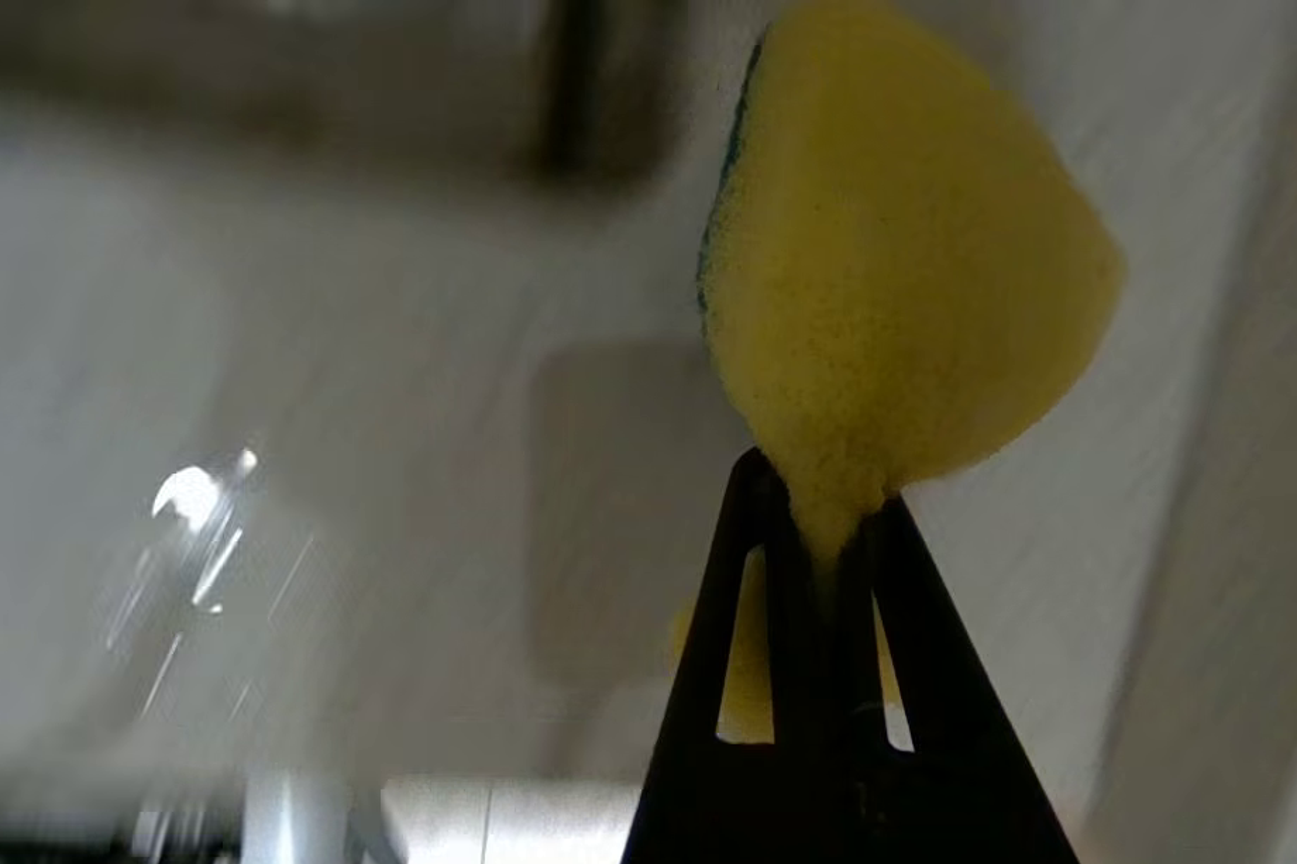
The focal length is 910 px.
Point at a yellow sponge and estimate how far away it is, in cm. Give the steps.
Pixel: (904, 157)
Endpoints: (714, 356), (1038, 128)
Apparent size = sqrt((1038 - 714)^2 + (356 - 128)^2) = 396 px
Actual size ≈ 4.6 cm
Distance from the camera = focal length * actual size / apparent size = 910 * 4.6 / 396 = 10.6 cm
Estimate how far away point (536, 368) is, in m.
0.139
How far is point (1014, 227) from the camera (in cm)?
10.5
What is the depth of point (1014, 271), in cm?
10.6
